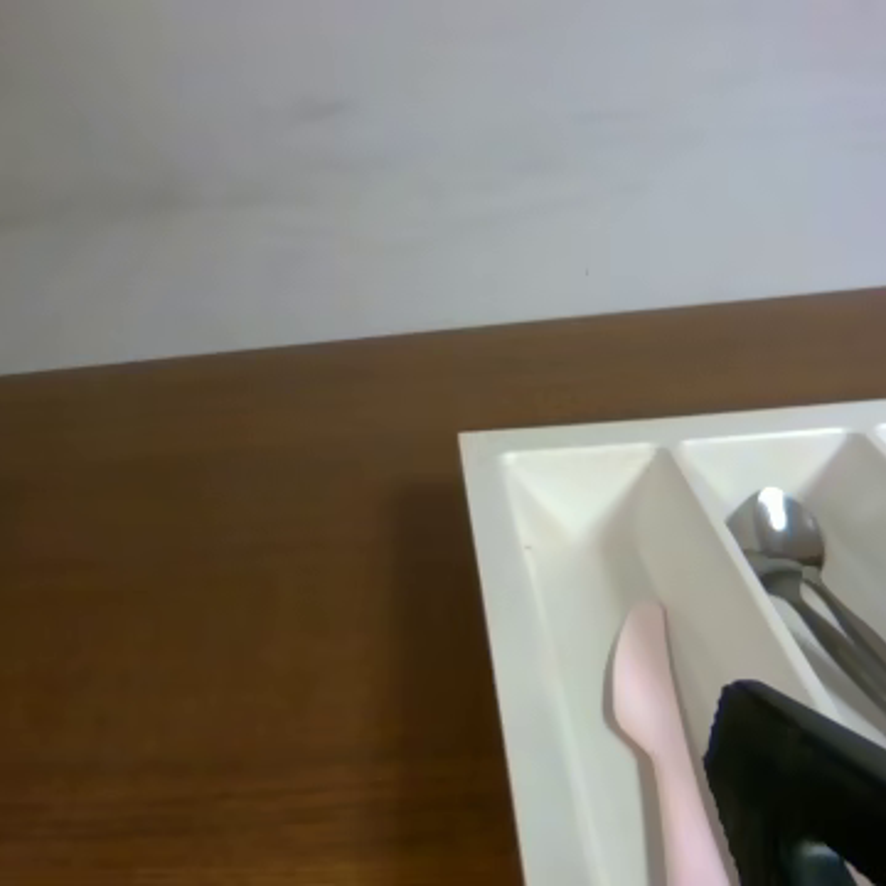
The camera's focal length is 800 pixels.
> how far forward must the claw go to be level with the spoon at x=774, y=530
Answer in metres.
0.228 m
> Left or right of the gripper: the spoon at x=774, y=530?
right
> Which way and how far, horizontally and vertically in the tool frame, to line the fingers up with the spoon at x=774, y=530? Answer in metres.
right by 0.193 m, down by 0.116 m
